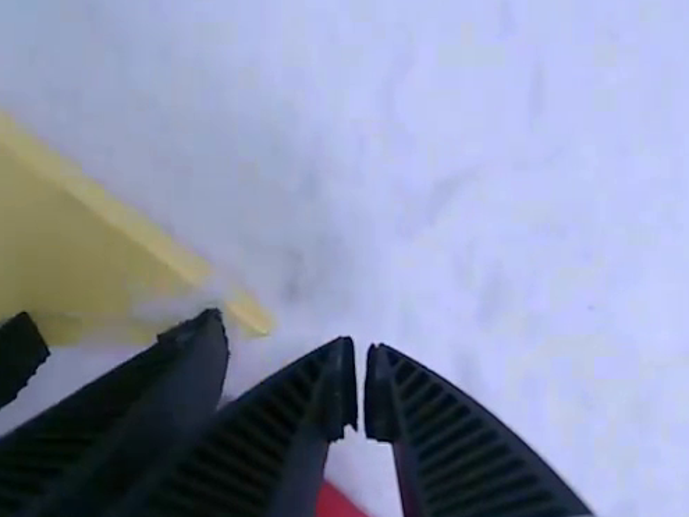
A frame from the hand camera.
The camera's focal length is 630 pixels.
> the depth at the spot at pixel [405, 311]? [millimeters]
137 mm
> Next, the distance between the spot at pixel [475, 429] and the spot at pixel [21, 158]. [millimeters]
110 mm
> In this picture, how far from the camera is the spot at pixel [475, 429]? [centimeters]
9.6 cm
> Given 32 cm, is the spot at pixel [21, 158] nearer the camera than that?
Yes
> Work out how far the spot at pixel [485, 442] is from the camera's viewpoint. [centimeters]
9.3 cm
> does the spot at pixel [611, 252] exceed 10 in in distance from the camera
No
